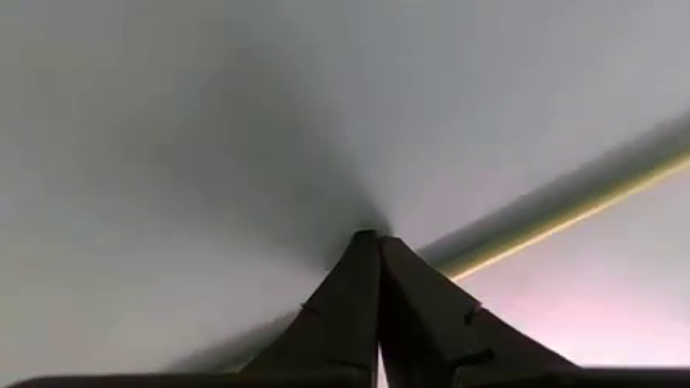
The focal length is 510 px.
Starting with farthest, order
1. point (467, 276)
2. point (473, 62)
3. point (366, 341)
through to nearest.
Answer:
point (467, 276) → point (473, 62) → point (366, 341)

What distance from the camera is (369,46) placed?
8.5 centimetres

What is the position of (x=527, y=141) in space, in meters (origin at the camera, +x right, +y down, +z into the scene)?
(0.035, -0.010, 0.099)

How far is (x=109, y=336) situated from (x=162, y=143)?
0.04 metres

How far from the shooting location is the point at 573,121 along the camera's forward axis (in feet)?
0.33

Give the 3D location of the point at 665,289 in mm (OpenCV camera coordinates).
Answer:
(76, 23, 125)

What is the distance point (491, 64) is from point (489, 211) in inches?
1.18

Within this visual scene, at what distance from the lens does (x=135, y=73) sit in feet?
0.26

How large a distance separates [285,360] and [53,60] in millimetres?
56

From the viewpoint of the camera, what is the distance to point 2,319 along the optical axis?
9.2cm

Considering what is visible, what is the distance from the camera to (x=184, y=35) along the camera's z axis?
7.8cm

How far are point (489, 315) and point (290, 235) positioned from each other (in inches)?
1.57

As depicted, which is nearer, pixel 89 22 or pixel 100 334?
pixel 89 22

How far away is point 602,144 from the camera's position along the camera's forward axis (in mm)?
103

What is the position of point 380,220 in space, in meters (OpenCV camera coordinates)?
(0.007, 0.005, 0.101)

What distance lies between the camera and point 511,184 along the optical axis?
0.10 meters

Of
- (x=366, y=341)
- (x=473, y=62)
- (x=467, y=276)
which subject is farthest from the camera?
(x=467, y=276)

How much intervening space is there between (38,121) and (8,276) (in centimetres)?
3.0

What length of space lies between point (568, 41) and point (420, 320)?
0.187ft

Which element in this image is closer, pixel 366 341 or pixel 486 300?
pixel 366 341

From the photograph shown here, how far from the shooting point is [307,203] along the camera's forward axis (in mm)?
95

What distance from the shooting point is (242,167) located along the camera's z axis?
0.09 meters
